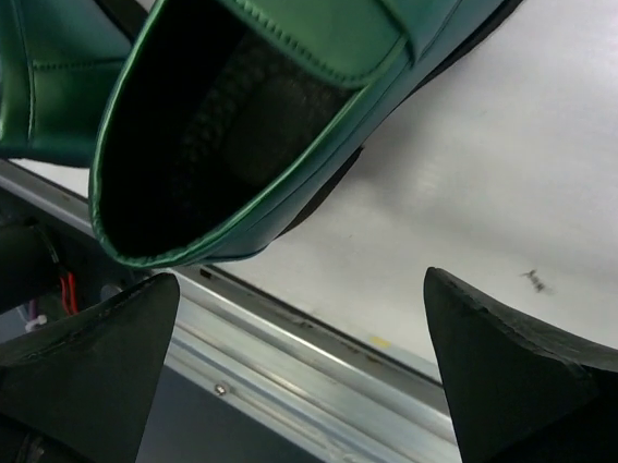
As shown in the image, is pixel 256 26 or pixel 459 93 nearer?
pixel 256 26

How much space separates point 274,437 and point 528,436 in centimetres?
28.0

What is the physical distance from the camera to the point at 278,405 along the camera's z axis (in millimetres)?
310

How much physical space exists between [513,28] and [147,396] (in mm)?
194

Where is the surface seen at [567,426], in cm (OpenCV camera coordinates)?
(4.0, 3.0, 6.6)

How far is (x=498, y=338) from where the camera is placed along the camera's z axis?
90 millimetres

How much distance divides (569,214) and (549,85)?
0.058 metres

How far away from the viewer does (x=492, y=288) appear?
0.713 feet

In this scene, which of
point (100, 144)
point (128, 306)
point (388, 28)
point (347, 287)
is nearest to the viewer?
point (128, 306)

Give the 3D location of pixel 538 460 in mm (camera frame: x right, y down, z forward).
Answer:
(41, 40, 75)

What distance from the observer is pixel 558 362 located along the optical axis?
7.0 centimetres

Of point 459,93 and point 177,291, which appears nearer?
point 177,291

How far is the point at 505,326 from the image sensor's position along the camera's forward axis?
0.302 ft

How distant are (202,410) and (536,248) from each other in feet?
0.916

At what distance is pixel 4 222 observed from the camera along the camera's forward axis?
1.223 feet

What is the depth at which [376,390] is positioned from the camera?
0.270m

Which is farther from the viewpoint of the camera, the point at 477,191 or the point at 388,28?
the point at 477,191

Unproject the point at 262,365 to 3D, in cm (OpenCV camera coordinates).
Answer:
(-3.3, 9.4, 30.4)

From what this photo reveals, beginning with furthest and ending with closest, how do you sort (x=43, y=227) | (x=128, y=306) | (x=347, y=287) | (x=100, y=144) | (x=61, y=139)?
(x=43, y=227)
(x=347, y=287)
(x=61, y=139)
(x=100, y=144)
(x=128, y=306)

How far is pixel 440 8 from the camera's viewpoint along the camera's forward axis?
0.137m

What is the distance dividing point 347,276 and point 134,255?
0.404 feet

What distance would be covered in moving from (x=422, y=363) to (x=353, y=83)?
0.589ft

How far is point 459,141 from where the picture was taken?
200 mm
